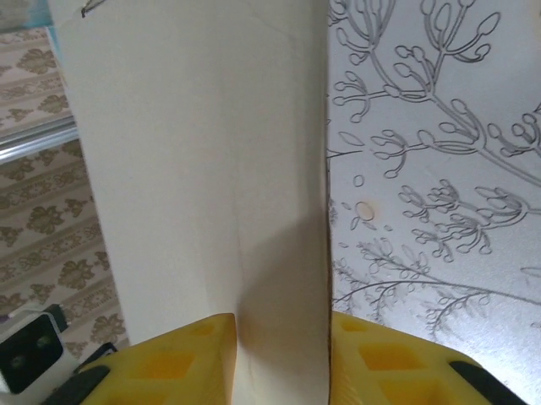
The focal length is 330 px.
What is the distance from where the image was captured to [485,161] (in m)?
0.088

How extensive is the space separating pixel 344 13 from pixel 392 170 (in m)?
0.053

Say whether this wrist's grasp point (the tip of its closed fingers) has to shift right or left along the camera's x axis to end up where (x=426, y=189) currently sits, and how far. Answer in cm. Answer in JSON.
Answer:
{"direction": "right", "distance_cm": 4.9}

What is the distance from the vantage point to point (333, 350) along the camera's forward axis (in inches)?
2.84

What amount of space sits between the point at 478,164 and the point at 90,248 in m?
0.820

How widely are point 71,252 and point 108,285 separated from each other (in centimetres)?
11.0

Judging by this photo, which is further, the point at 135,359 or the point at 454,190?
the point at 454,190

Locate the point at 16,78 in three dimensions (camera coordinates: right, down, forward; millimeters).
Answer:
(-469, -227, 597)

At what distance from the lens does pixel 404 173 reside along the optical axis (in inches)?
4.37

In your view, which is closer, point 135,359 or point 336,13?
point 135,359

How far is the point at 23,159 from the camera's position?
0.746 meters

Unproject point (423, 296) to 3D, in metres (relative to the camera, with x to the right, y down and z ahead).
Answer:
(0.060, 0.037, 0.130)

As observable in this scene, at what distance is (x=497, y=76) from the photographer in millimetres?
77

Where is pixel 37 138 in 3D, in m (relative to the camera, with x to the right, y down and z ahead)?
(-0.537, -0.145, 0.745)

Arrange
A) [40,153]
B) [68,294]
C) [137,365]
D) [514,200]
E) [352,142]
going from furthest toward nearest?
[40,153] > [68,294] > [352,142] > [514,200] > [137,365]

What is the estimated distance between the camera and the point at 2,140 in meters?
0.709

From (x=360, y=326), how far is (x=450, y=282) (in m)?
0.056

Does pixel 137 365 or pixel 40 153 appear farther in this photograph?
pixel 40 153

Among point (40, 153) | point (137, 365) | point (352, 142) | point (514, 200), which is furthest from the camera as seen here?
point (40, 153)

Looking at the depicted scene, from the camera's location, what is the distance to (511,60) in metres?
0.074

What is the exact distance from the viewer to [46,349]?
0.242 metres

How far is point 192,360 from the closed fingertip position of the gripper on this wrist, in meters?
0.030

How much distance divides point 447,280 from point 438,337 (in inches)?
1.29

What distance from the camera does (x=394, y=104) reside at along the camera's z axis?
0.335 feet

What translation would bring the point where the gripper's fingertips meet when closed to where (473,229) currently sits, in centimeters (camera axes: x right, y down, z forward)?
(6.0, -2.7, 0.7)

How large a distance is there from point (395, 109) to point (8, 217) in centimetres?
86.0

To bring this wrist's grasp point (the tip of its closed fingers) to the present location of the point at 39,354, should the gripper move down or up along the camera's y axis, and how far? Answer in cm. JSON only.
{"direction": "down", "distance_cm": 7.6}
